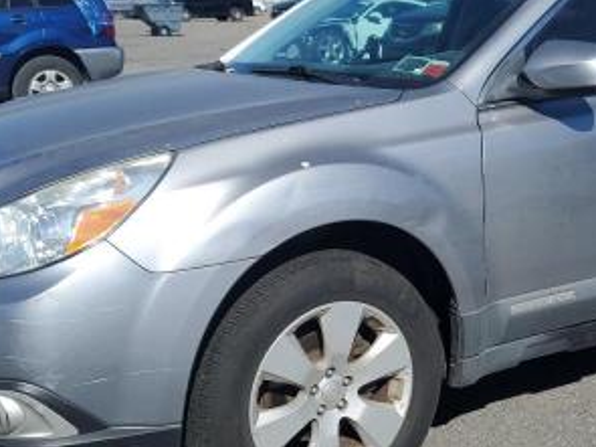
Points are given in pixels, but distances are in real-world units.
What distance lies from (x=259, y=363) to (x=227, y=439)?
0.23 metres

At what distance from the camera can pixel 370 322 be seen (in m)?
3.31

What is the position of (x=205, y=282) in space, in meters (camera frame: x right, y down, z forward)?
(-0.25, 0.16, 3.00)

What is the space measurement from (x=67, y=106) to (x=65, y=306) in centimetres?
116

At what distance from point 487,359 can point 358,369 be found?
0.51m

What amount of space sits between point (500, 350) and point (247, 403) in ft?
3.04

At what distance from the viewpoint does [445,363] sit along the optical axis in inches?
139

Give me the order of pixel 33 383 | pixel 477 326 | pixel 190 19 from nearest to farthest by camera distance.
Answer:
pixel 33 383
pixel 477 326
pixel 190 19

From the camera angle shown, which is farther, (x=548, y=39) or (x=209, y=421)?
(x=548, y=39)

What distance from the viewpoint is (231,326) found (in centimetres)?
308

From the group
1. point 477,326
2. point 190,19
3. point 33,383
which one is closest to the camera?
point 33,383

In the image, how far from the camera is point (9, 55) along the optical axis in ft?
40.7

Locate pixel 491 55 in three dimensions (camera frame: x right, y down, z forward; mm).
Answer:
(631, -546, 3547)

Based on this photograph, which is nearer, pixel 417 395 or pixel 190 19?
pixel 417 395

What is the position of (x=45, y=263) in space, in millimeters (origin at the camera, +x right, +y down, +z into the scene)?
(-652, 105, 2956)

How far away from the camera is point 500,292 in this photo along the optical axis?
11.5 feet

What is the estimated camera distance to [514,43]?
11.7ft

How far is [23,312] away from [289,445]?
89 centimetres

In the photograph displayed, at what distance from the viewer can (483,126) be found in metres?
3.46

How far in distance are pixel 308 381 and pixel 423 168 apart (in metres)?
0.73

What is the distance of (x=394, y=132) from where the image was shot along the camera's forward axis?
335 centimetres

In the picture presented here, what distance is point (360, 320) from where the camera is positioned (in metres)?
3.27

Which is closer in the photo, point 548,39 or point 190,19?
point 548,39
